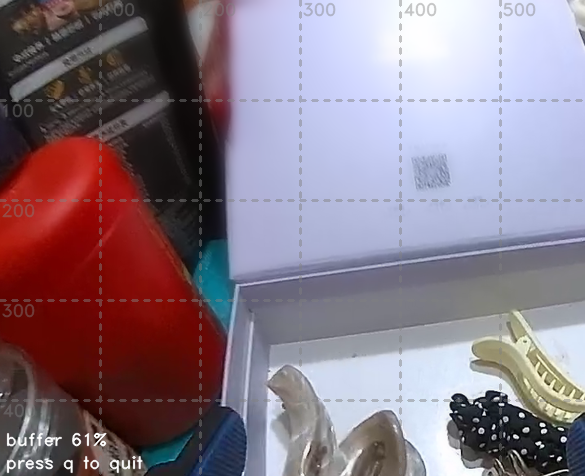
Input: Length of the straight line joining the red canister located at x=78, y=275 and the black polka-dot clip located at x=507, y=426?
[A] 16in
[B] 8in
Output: B
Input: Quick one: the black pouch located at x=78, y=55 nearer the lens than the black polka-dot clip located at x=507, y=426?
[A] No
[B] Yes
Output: A
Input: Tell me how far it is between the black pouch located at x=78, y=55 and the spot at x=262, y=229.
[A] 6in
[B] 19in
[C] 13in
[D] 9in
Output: A
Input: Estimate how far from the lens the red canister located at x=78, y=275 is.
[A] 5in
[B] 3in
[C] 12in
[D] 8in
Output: D
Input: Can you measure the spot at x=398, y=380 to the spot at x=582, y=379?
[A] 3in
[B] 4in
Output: B
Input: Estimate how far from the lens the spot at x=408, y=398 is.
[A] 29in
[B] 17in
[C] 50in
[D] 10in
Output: D
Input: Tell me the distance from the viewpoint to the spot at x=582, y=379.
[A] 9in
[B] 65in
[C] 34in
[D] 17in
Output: A
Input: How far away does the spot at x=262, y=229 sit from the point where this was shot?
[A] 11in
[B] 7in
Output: A
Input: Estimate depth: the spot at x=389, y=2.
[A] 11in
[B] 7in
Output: A
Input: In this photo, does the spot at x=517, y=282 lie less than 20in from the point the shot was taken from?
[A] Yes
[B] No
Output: A
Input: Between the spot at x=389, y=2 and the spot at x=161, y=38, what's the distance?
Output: 6in.
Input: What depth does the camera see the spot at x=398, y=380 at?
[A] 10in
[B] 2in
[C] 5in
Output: A
